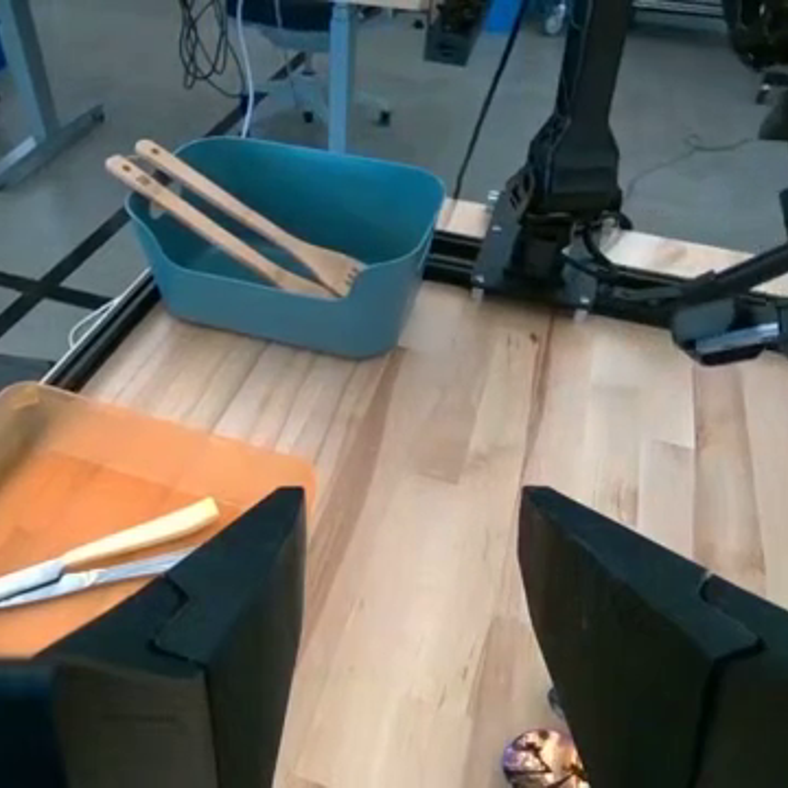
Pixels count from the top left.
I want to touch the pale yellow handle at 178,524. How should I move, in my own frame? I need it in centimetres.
left by 13.6, down by 20.2, forward by 35.1

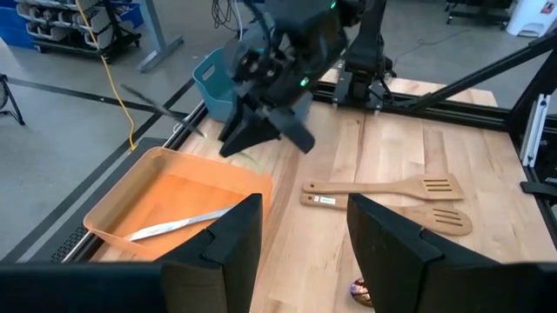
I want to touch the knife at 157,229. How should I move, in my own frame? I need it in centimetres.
left by 22.2, down by 22.4, forward by 31.4

